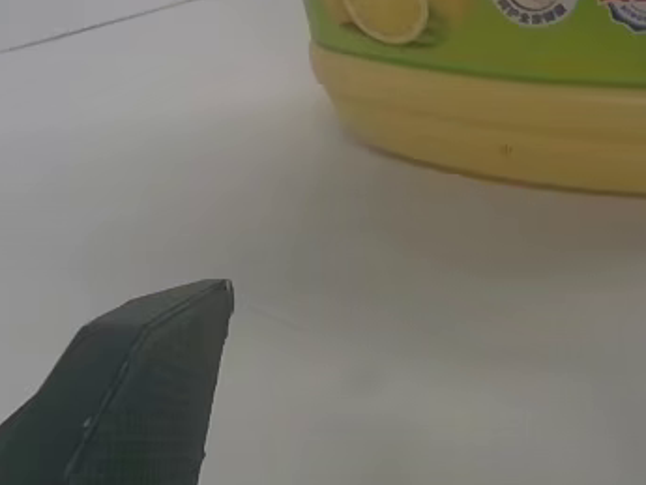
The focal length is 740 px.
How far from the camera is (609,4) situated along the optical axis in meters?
0.155

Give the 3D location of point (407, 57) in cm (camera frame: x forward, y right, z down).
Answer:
(18.8, 2.2, -4.7)

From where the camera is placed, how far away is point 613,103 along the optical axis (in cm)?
16.8

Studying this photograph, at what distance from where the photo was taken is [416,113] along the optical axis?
0.196 m

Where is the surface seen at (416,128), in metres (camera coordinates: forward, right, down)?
(0.200, 0.026, -0.031)

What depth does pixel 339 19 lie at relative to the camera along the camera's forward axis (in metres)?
0.193

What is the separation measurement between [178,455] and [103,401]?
18mm

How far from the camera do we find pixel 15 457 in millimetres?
63

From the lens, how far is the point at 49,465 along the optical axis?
0.062 metres

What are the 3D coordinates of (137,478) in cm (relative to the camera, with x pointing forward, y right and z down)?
(7.2, -1.7, 2.2)

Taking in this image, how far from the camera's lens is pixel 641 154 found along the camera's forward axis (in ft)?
0.572

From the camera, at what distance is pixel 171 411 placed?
3.17 inches

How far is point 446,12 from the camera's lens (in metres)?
0.174
